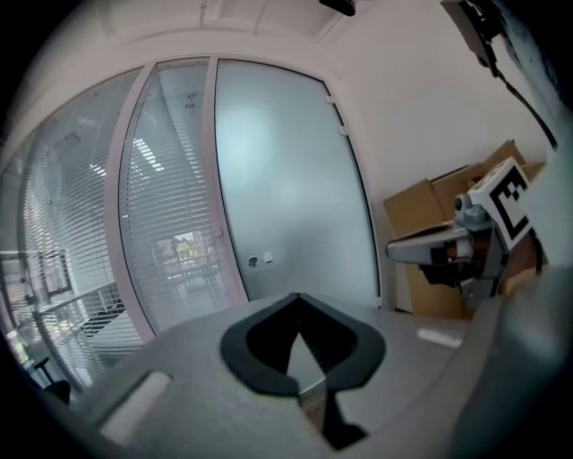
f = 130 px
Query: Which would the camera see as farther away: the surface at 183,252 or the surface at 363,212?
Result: surface at 363,212
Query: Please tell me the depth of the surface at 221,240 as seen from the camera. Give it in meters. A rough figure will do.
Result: 0.45
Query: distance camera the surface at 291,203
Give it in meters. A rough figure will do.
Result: 0.60
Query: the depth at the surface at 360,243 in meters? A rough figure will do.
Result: 0.77
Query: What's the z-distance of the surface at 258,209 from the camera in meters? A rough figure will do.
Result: 0.54
